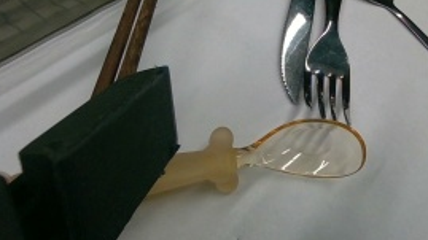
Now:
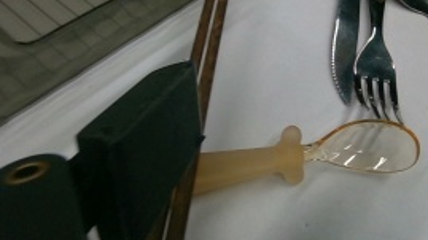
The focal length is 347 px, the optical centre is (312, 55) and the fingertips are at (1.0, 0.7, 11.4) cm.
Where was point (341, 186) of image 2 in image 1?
[280, 194]
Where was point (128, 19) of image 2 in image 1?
[50, 9]
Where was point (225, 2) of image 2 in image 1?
out of view
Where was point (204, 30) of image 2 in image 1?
[128, 21]
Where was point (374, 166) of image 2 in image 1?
[314, 170]
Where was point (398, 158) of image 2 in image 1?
[345, 161]
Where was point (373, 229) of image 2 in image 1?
out of view
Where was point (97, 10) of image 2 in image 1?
out of view
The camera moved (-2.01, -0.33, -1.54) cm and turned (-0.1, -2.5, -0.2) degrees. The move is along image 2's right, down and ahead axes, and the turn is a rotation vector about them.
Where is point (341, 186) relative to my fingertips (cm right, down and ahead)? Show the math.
In image 1: (280, 194)
Lens distortion: small
Corrected for the turn = (280, 194) rotated by (0.1, 2.5, 0.2) degrees = (295, 193)
Disparity in x = 295 - 341 = -46 px
Pixels from centre = 295 - 312 = -17 px
Depth = (focal length * move right - pixels from centre * move ahead) / disparity = (347 * (-2.01) - (-17) * (-1.54)) / (-46) = (-697.47 - 26.18) / (-46) = -723.65 / (-46) = 15.7 cm
Right of the camera = (x - centre x) * depth / focal length = (341 - 312) * 15.7 / 347 = 1.3 cm
Down from the camera = (y - centre y) * depth / focal length = (186 - 55) * 15.7 / 347 = 5.9 cm
Offset = (right, down, depth) - fingertips = (1.3, 5.9, 15.7) - (1.0, 0.7, 11.4) = (0.3, 5.2, 4.3) cm
Would the fingertips close on that exact spot? no
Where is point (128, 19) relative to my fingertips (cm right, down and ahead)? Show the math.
In image 1: (50, 9)
Lens distortion: small
Corrected for the turn = (50, 9) rotated by (0.1, 2.5, 0.2) degrees = (73, 9)
Disparity in x = 73 - 128 = -55 px
Pixels from centre = 73 - 312 = -239 px
Depth = (focal length * move right - pixels from centre * move ahead) / disparity = (347 * (-2.01) - (-239) * (-1.54)) / (-55) = (-697.47 - 368.06) / (-55) = -1065.53 / (-55) = 19.4 cm
Right of the camera = (x - centre x) * depth / focal length = (128 - 312) * 19.4 / 347 = -10.3 cm
Down from the camera = (y - centre y) * depth / focal length = (19 - 55) * 19.4 / 347 = -2.0 cm
Offset = (right, down, depth) - fingertips = (-10.3, -2.0, 19.4) - (1.0, 0.7, 11.4) = (-11.3, -2.7, 8.0) cm
Would the fingertips close on that exact spot? no
